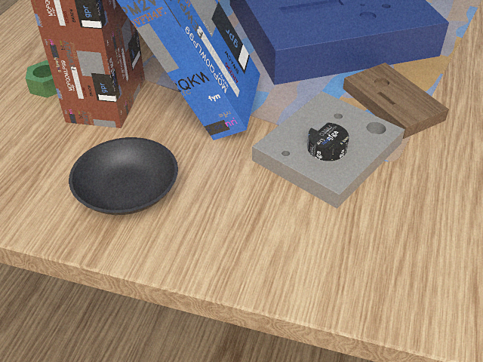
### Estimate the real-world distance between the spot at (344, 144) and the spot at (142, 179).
Approx. 0.19 meters

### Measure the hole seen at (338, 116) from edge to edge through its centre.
Approx. 0.01 meters

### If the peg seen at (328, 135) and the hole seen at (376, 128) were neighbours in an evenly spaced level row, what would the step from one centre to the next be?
Approx. 0.06 meters

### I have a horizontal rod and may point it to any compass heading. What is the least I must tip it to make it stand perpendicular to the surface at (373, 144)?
Approx. 90 deg

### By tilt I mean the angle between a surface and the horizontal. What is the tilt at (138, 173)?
Approx. 1 deg

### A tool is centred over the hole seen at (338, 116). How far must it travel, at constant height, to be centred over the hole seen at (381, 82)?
Approx. 0.08 meters

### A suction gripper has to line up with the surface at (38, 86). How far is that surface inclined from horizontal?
Approx. 89 deg

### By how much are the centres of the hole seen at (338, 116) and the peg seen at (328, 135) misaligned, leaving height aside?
Approx. 0.05 meters

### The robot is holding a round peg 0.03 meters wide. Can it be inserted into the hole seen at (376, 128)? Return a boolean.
False

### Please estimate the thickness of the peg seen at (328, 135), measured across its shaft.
Approx. 0.04 meters

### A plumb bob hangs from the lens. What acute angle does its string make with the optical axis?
Approx. 45 deg

